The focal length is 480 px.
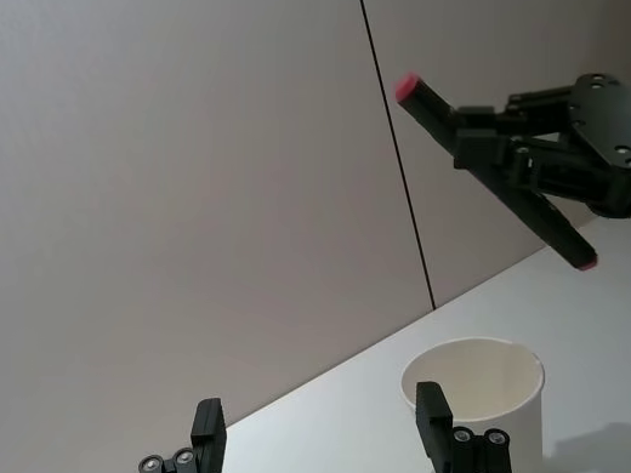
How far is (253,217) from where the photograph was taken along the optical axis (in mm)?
488

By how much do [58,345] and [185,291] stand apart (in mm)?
120

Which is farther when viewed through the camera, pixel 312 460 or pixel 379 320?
pixel 379 320

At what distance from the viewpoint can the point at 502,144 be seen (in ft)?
0.656

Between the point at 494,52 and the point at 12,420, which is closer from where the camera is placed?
the point at 12,420

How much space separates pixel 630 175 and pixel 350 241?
37.7cm

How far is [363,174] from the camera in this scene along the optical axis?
545mm

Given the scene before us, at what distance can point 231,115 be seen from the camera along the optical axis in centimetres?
46.3

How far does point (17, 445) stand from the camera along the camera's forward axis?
0.406m

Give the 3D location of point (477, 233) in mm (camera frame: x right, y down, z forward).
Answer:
(215, -4, 643)

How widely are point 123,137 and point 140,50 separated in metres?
0.078

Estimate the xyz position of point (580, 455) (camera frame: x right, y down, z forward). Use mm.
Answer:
(195, 161, 351)

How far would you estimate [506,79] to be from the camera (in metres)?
0.623

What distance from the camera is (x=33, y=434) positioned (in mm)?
412

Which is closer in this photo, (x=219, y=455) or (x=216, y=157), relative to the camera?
(x=219, y=455)

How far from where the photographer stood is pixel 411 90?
0.205m

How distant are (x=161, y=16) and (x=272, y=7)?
109mm

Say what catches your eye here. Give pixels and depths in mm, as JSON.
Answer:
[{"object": "white paper cup", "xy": [498, 420], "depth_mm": 262}]
